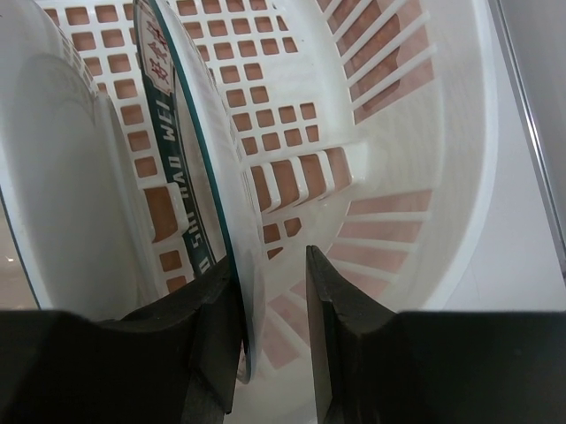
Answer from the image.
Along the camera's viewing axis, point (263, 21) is 32.1 cm out.
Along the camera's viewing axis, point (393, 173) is 25.9 cm out.
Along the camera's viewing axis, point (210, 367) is 7.6 cm out.
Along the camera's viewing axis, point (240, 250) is 10.5 cm out.
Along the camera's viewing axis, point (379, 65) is 27.1 cm out.
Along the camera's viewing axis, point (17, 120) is 9.0 cm out.
